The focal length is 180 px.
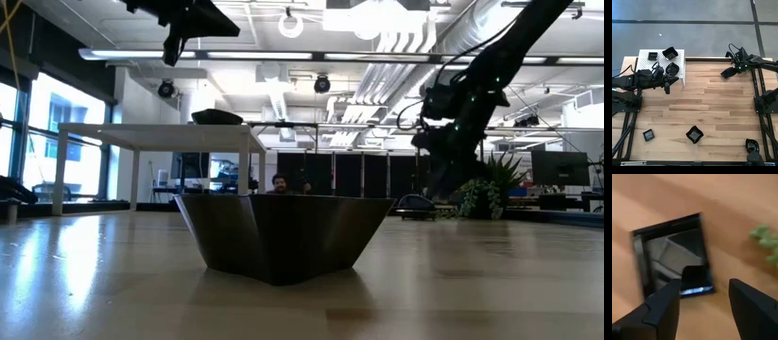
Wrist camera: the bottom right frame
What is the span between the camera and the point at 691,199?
15.9 cm

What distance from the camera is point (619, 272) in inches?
6.88

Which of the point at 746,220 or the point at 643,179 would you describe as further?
the point at 643,179

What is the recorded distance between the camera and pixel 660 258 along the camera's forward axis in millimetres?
158

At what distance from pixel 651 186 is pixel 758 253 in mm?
112

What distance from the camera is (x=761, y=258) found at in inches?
5.76

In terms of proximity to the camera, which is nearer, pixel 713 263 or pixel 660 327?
pixel 660 327

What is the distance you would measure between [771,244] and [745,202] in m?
0.039

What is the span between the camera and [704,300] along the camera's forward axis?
0.514ft

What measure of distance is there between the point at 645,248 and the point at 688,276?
0.147ft

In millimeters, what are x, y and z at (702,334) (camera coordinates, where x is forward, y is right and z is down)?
(157, 6, 66)

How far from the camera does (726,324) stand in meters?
0.153

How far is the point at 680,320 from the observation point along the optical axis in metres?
0.162

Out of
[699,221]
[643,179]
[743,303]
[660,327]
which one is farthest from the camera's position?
[643,179]

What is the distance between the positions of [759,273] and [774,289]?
0.054 ft

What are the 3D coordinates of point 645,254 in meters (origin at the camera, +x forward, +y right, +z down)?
(0.158, -0.043, -0.002)

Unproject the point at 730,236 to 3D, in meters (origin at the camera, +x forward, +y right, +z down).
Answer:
(0.152, 0.029, -0.017)

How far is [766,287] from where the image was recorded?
0.478 feet

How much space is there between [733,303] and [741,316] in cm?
1.0

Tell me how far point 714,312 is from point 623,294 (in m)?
0.088

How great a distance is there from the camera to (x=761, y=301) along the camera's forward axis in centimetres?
7.5

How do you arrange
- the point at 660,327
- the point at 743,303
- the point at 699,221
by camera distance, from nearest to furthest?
the point at 660,327 < the point at 743,303 < the point at 699,221

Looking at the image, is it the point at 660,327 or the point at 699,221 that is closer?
the point at 660,327
